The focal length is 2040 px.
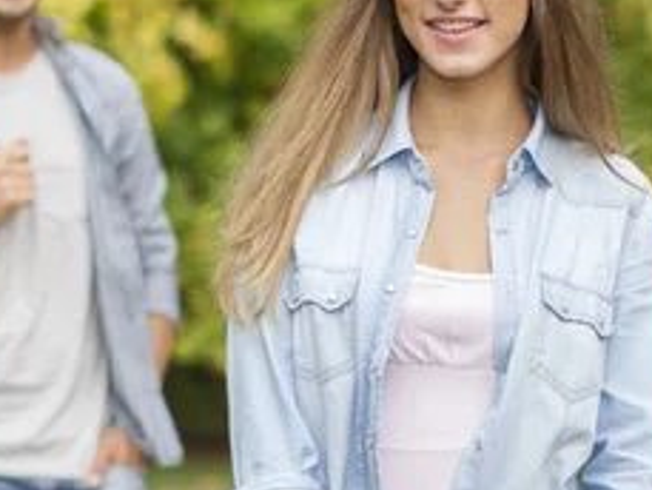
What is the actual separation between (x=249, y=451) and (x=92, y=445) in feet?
5.14

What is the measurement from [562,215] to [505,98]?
0.64 feet

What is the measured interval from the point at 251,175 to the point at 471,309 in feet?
1.05

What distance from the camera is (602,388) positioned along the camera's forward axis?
2453 millimetres

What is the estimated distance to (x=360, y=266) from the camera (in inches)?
95.5

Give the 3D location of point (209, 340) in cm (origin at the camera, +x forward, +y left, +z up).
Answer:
(1008, 57, -47)

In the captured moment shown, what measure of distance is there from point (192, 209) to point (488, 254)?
784cm

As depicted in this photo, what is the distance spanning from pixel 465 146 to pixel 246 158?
0.90 feet

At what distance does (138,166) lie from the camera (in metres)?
4.14

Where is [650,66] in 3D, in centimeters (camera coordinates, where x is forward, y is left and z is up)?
(1051, -168, 92)

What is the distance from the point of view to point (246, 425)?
7.88ft

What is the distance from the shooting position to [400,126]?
2.52 meters

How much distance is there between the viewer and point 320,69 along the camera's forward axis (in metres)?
2.57

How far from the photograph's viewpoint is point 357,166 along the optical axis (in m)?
2.49

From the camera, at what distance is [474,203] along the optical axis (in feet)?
8.22

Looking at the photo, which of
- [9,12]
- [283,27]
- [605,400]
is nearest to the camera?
[605,400]

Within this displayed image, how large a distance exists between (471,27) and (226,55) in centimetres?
805

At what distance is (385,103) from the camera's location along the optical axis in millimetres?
2539

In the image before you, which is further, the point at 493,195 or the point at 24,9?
the point at 24,9

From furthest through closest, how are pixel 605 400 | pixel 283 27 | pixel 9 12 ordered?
pixel 283 27 → pixel 9 12 → pixel 605 400

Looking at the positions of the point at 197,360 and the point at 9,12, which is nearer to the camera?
the point at 9,12

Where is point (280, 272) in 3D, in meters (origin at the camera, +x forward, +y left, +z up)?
(2.41, 0.05, -0.03)
